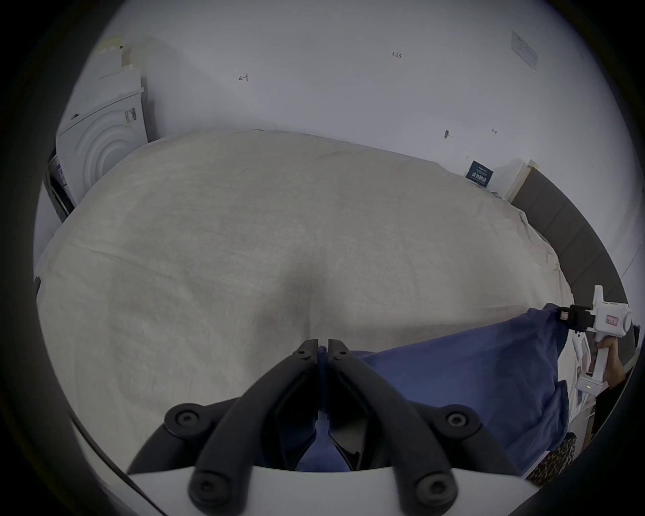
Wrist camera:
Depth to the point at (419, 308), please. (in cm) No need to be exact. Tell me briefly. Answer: The camera is separated from the point at (419, 308) by 24cm.
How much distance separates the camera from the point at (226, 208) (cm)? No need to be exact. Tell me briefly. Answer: The camera sees the point at (226, 208) at a depth of 30cm.
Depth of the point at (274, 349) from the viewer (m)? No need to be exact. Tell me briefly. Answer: The point at (274, 349) has a depth from the camera of 0.18m.
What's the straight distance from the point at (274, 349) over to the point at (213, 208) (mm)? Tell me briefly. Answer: distance from the point at (274, 349) to the point at (213, 208) is roughly 263mm
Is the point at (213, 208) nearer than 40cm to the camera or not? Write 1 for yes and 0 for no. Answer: 1
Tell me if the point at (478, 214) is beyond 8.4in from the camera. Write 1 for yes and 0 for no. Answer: 1
